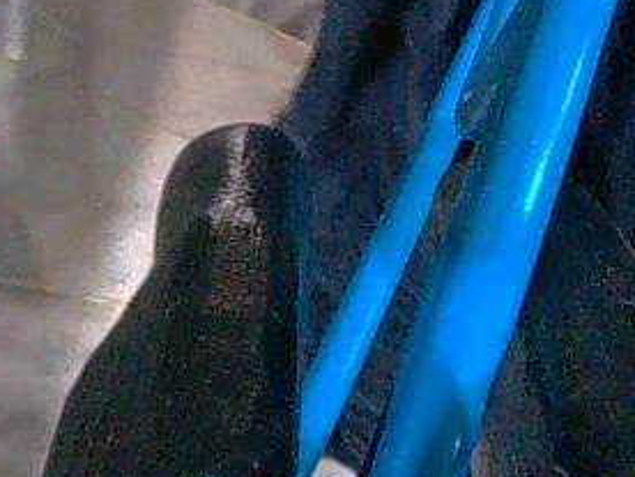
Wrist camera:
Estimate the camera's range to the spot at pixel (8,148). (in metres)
about 1.024 metres
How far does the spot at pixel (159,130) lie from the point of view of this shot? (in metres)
about 1.053 metres
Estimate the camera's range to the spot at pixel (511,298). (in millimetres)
about 70 millimetres
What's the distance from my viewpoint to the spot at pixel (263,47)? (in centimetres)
about 113.6 centimetres
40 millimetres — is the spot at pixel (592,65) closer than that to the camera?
nope
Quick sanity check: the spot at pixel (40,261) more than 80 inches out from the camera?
nope
